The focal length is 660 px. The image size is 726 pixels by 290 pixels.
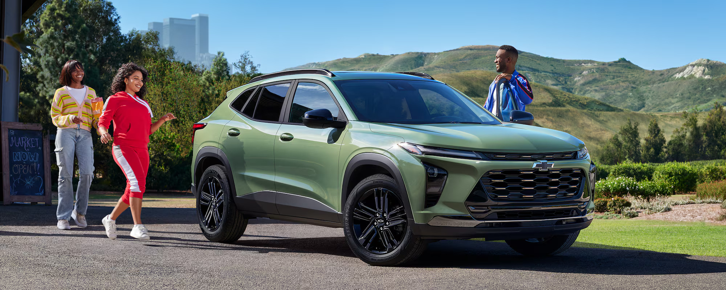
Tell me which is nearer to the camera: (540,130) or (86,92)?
(540,130)

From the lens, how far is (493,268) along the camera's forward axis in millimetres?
5699

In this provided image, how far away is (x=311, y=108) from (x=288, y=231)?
9.74 feet

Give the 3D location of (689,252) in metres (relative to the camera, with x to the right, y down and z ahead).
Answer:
(3.82, 1.26, 7.74)

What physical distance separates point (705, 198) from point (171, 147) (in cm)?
3112

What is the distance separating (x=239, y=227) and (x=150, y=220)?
3.19m

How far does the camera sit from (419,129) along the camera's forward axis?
570cm

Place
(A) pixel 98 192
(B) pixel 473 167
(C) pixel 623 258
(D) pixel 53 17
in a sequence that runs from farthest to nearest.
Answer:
(D) pixel 53 17, (A) pixel 98 192, (C) pixel 623 258, (B) pixel 473 167

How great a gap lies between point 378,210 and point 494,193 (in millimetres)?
1036

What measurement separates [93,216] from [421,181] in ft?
23.7

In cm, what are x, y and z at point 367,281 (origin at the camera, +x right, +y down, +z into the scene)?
(3, 105, 511)

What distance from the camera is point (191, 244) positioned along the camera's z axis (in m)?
7.46

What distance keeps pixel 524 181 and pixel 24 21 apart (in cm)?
1381

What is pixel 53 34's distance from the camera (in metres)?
48.9

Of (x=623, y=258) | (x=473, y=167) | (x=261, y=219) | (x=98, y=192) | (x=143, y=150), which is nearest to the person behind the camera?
(x=473, y=167)

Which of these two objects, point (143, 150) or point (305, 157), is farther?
point (143, 150)

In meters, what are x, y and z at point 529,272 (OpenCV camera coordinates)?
(1.38, 1.06, 5.48)

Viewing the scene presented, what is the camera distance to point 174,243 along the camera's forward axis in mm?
7566

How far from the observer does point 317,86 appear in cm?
678

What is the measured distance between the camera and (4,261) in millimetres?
5887

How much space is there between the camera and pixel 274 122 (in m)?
7.05

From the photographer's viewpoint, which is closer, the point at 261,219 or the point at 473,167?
the point at 473,167

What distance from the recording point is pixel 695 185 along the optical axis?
3581 centimetres
